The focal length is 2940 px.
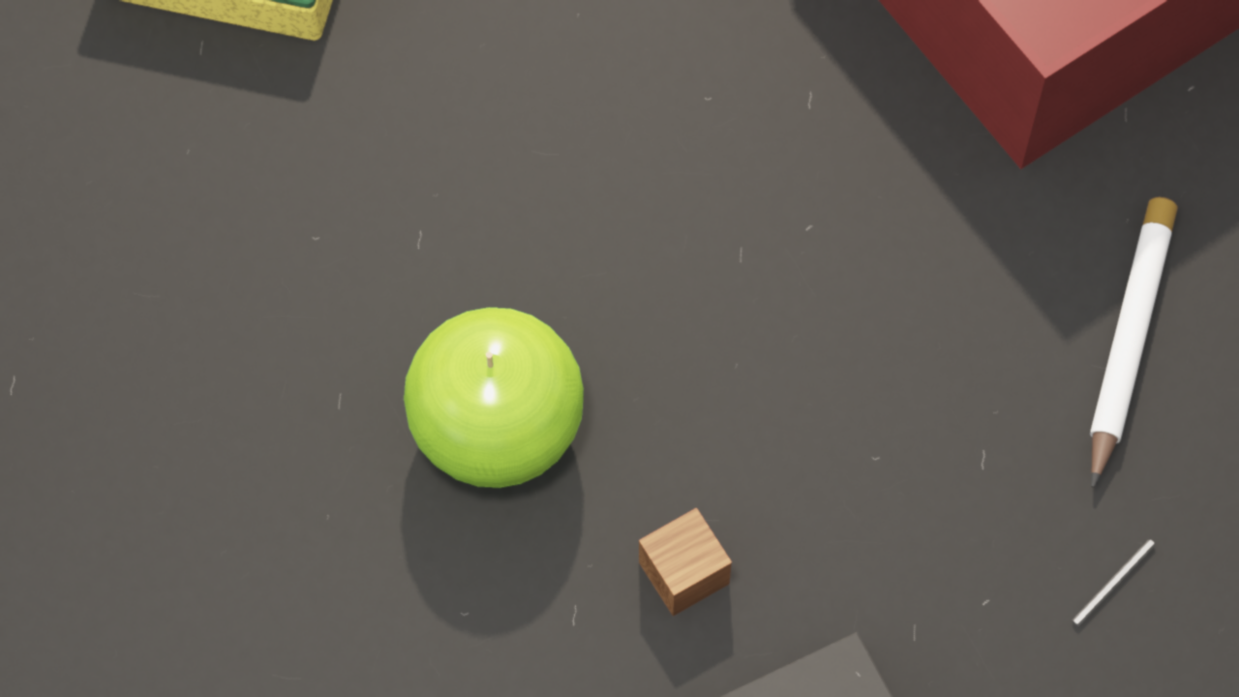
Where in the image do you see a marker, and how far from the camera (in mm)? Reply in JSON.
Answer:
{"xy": [1131, 332], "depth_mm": 1184}

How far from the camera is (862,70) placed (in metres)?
1.25

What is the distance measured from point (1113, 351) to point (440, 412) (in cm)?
27.5

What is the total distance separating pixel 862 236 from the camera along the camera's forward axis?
121.4cm

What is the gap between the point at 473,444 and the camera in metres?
1.12

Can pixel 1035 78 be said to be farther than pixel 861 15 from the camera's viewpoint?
No

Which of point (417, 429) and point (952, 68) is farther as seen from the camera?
point (952, 68)

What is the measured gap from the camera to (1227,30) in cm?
124.6

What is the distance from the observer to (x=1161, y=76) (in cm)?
124.1

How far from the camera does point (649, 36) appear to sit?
1.25 m

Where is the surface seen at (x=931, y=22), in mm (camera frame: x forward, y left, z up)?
(1222, -130, 135)

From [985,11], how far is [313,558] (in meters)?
0.34

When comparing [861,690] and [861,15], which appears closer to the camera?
[861,690]

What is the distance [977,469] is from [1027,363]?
51 mm

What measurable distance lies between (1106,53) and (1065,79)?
0.02 m

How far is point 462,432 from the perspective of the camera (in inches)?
44.15

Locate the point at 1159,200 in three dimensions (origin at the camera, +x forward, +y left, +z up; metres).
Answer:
(1.208, -0.221, 0.061)

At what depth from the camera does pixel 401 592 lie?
3.785 ft
